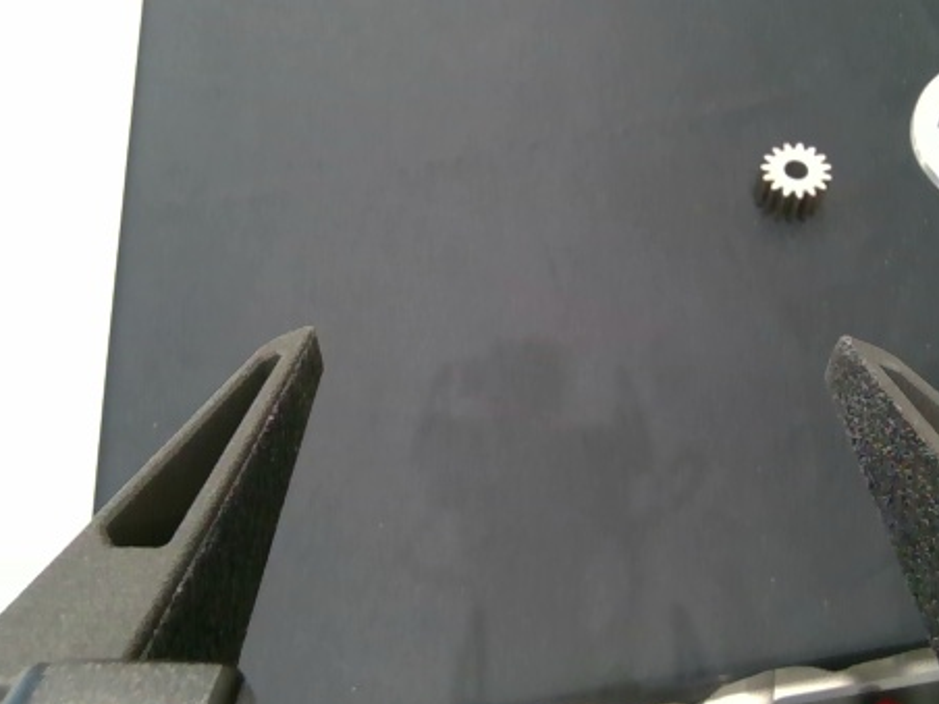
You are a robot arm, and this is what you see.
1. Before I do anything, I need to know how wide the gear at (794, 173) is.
around 42 mm
